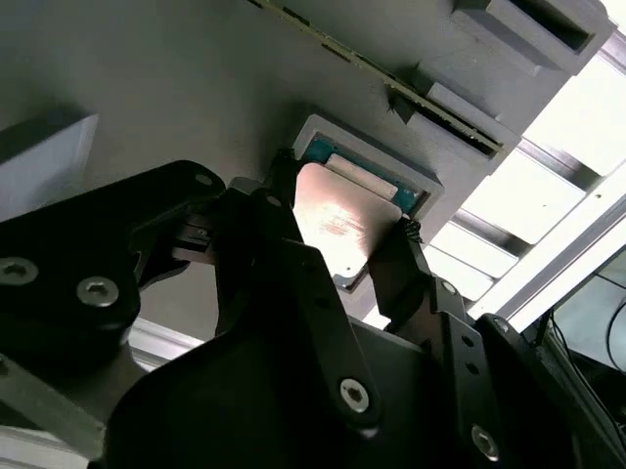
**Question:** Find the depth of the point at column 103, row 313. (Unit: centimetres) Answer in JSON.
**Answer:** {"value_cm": 6.1}

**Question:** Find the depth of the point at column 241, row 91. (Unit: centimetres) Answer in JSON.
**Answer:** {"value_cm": 13.7}

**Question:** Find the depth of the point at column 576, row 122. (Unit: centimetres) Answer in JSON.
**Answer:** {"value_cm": 14.9}

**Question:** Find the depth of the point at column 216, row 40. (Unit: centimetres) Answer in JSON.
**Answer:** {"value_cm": 12.8}

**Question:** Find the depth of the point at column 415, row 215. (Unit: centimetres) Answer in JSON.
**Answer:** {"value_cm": 14.8}

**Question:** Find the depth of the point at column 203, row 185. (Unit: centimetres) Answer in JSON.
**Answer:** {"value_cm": 10.5}

